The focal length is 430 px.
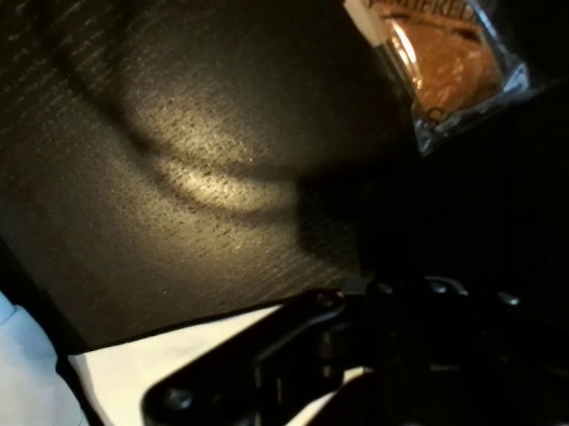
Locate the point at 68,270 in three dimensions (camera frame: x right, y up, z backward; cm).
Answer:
(-8.8, -2.4, -18.4)

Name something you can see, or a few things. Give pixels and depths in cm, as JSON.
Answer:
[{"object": "snack", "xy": [444, 65], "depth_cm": 13.1}]

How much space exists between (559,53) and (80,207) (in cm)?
18.1

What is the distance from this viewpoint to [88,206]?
174 millimetres

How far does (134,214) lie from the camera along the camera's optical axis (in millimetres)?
173

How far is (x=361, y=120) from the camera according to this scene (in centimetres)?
15.3

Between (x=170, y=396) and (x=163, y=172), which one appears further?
(x=163, y=172)

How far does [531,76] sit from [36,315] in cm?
21.5

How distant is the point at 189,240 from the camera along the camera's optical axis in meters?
0.17

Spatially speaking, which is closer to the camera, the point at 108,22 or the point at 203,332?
the point at 108,22

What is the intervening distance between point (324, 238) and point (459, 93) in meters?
0.07

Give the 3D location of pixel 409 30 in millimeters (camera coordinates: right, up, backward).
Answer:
(38, 55, -129)

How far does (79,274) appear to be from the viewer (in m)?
0.18

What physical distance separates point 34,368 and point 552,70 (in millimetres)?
223

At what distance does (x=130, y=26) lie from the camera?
15.1cm

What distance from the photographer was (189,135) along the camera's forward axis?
0.526 ft

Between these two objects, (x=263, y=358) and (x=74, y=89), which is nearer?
(x=263, y=358)

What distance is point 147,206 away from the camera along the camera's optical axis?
0.561 ft
